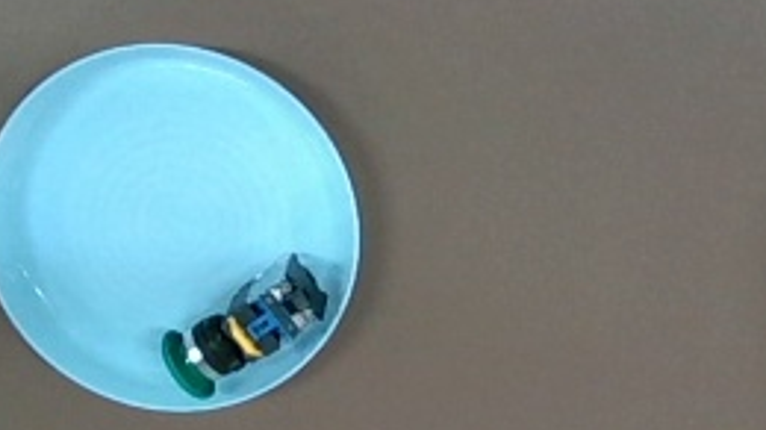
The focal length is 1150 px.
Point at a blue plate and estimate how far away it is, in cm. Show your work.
Location: (154, 172)
Opposite edges: (169, 45), (169, 410)
Size in the image = 410 - 45 = 365 px
True size ~ 18.2 cm
Distance = focal length * true size / size in the image = 1150 * 18.2 / 365 = 57.3 cm
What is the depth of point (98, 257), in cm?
57.1
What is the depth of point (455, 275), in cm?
57.2
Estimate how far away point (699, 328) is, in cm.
57.6
